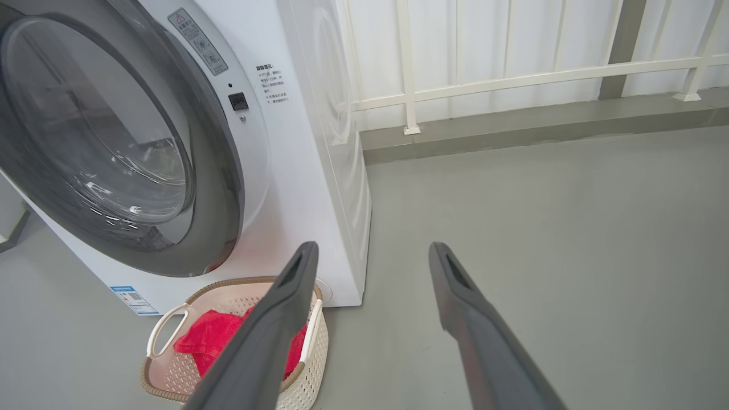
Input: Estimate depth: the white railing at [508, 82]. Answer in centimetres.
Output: 105.4 centimetres
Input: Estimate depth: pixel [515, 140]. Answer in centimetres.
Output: 104.7 centimetres
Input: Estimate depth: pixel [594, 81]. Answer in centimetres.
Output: 111.4 centimetres
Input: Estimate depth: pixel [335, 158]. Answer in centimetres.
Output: 48.3 centimetres
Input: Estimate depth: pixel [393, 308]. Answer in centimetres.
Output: 57.5 centimetres
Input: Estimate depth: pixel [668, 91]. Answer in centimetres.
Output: 105.7 centimetres
